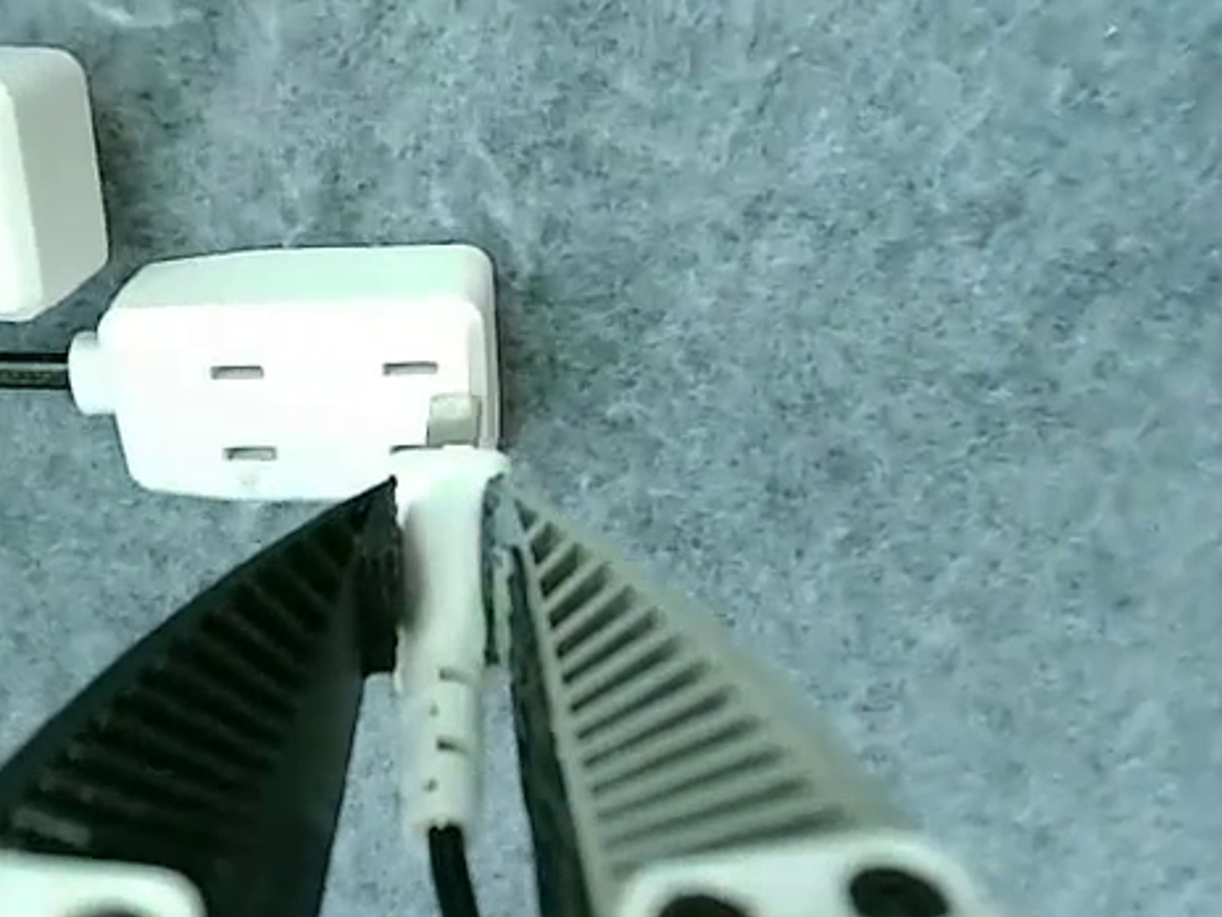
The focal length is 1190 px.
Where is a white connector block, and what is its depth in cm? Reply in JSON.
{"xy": [275, 378], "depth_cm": 15.0}
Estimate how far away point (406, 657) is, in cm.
12.9
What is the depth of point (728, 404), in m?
0.173
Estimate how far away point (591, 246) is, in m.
0.163
